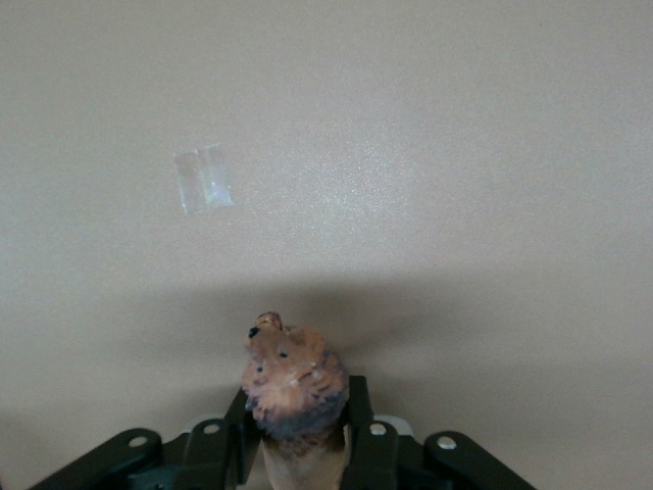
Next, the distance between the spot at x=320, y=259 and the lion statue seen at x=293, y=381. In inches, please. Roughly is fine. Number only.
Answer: 3
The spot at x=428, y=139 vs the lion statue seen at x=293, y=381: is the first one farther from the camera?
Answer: Yes
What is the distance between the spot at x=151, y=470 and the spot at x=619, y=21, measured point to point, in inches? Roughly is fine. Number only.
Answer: 10
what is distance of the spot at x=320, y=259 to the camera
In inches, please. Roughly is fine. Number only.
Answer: 7
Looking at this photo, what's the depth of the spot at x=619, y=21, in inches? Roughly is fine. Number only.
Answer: 7
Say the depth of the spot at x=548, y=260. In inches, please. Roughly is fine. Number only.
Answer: 7
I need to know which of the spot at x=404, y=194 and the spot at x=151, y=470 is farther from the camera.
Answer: spot at x=404, y=194
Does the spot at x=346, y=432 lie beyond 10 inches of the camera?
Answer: No
